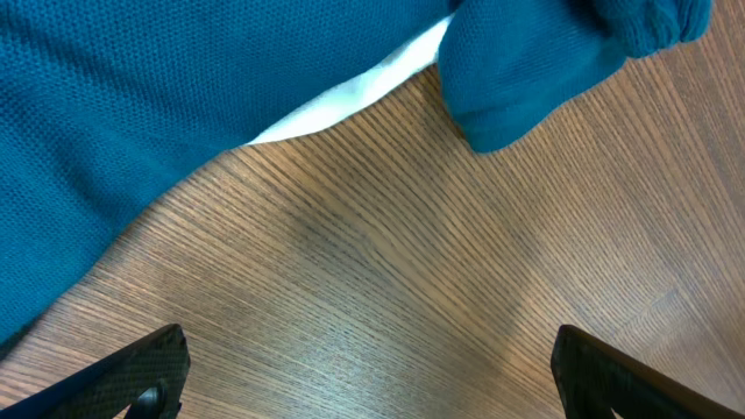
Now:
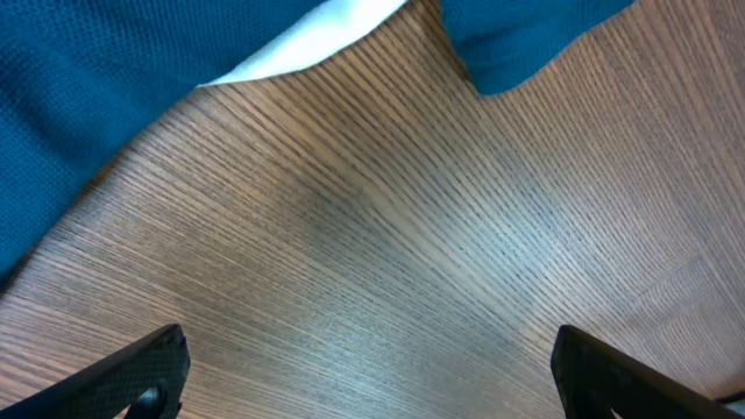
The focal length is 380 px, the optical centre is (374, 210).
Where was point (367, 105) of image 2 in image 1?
[372, 161]
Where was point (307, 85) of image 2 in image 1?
[320, 144]
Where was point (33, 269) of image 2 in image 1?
[55, 312]
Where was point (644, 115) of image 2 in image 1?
[620, 166]
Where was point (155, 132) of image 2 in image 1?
[181, 187]
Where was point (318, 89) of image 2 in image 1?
[329, 147]
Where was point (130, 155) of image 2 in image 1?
[156, 207]
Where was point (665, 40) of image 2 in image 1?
[635, 102]
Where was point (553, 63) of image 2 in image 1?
[539, 124]
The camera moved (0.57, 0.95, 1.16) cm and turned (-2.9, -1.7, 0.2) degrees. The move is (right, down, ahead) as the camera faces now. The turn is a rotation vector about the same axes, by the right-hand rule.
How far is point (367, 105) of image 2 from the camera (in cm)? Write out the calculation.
In image 1: (372, 161)
Lens distortion: small
With the camera's turn undone = (372, 161) rotated by (2.9, 1.7, -0.2) degrees = (383, 141)
Shift in y = 141 - 105 = 36 px
Pixels from centre = 141 - 210 = -69 px
Depth = (focal length · move down - pixels from centre · move ahead) / shift = (380 · 0.95 - (-69) · 1.16) / 36 = (361 - (-80.04)) / 36 = 441.04 / 36 = 12.3 cm
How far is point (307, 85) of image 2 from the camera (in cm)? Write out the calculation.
In image 1: (320, 144)
Lens distortion: small
With the camera's turn undone = (320, 144) rotated by (2.9, 1.7, -0.2) degrees = (331, 124)
Shift in y = 124 - 85 = 39 px
Pixels from centre = 124 - 210 = -86 px
Depth = (focal length · move down - pixels from centre · move ahead) / shift = (380 · 0.95 - (-86) · 1.16) / 39 = (361 - (-99.76)) / 39 = 460.76 / 39 = 11.8 cm
